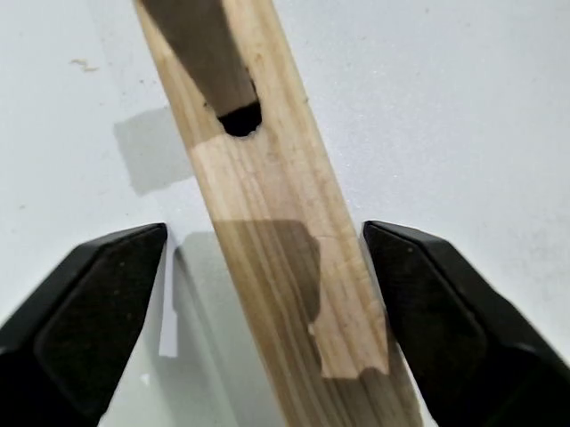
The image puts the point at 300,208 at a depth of 0.083 m.
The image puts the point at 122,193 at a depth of 0.104 m.
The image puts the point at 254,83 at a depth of 0.083 m.
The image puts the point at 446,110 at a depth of 0.104 m.
